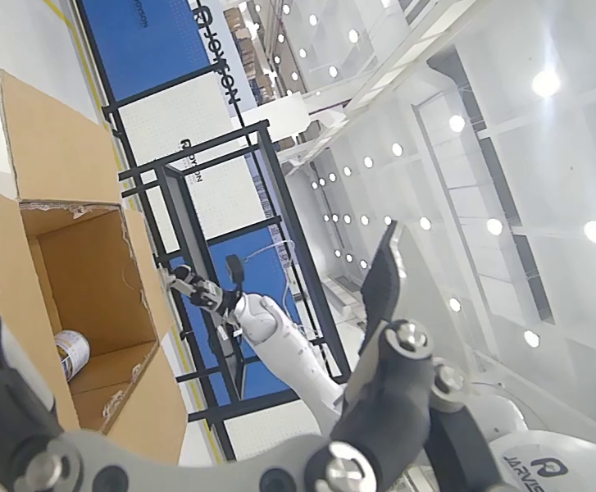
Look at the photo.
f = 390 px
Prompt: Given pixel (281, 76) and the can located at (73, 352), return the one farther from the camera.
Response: Pixel (281, 76)

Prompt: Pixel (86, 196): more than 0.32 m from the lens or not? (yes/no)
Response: Yes

